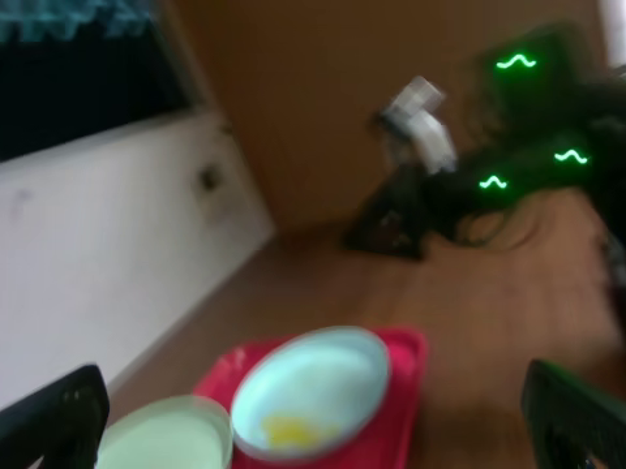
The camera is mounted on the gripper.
- So how far away from us is the point at (214, 302) in this picture? In cm, please.
- 88.4cm
- Depth to the point at (416, 220), please. In cm, please.
- 34.0cm
- Going by depth from the camera, is the point at (277, 113) the nearer one relative to the point at (337, 409)? Return a boolean.
- false
- Could you estimate how far the point at (277, 162) is from the camera? In cm, please.
- 111.3cm
- Camera distance of the point at (231, 287)? In cm, please.
- 94.0cm
- Depth to the point at (12, 38), please. In cm, please.
- 72.3cm
- How far does the point at (337, 409) sit from the point at (12, 38)? In cm, please.
- 80.1cm
